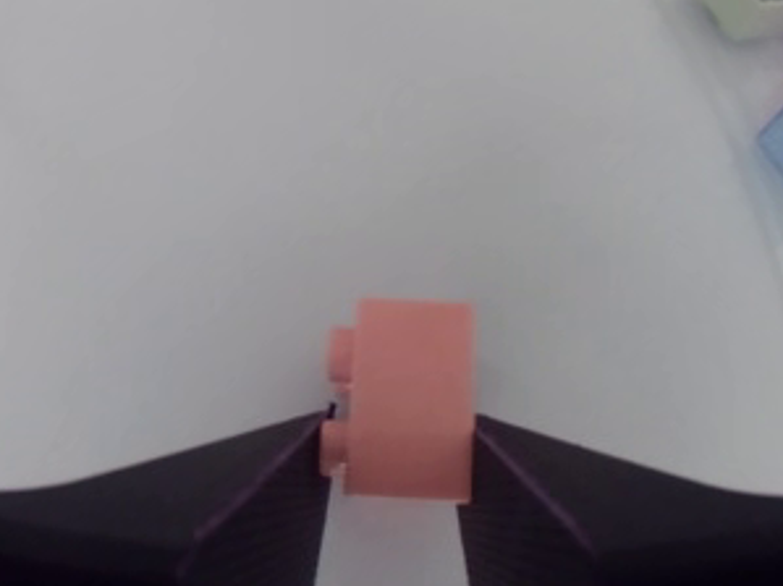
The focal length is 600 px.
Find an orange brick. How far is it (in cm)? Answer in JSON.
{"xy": [409, 396], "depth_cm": 9.2}
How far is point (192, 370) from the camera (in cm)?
11.8
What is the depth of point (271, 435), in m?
0.084
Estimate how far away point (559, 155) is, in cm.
14.6
